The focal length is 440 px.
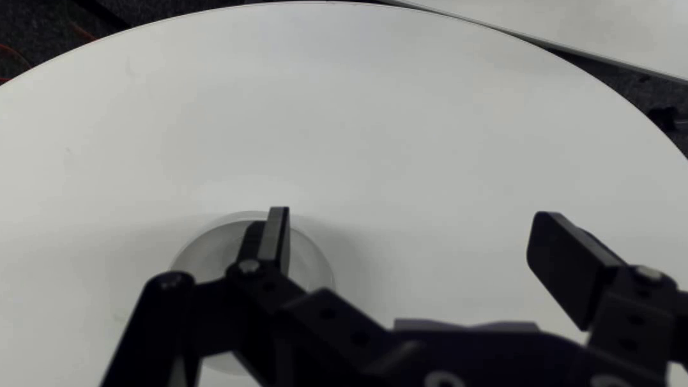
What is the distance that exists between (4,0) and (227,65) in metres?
0.941

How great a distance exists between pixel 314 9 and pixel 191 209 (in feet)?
0.732

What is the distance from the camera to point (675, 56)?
18.42 inches

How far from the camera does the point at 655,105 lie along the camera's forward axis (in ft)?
4.153

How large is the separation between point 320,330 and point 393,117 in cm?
36.3

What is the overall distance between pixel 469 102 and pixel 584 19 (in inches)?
5.27

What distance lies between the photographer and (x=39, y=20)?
0.971 m

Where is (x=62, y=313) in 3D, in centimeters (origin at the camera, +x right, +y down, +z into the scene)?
(-28.7, 12.3, 43.0)

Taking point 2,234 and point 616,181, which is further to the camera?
point 616,181

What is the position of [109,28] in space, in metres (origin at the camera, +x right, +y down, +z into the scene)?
(-0.564, -0.398, 1.003)

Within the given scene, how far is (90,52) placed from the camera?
36.6cm

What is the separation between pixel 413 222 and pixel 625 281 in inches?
14.01

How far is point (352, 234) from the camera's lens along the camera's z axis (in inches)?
18.23

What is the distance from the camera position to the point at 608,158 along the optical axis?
488 mm

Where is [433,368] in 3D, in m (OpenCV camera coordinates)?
(0.015, 0.030, 0.077)

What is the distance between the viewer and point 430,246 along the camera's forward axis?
484 millimetres

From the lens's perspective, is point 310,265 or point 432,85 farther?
point 432,85

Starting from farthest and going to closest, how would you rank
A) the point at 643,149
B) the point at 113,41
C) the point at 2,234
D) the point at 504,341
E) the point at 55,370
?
the point at 643,149 → the point at 55,370 → the point at 2,234 → the point at 113,41 → the point at 504,341

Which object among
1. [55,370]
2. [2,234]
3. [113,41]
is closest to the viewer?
[113,41]

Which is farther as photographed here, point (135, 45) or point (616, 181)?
point (616, 181)

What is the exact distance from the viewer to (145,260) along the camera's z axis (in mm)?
431

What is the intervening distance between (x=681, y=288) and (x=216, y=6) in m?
1.039

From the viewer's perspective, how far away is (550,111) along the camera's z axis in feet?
1.505
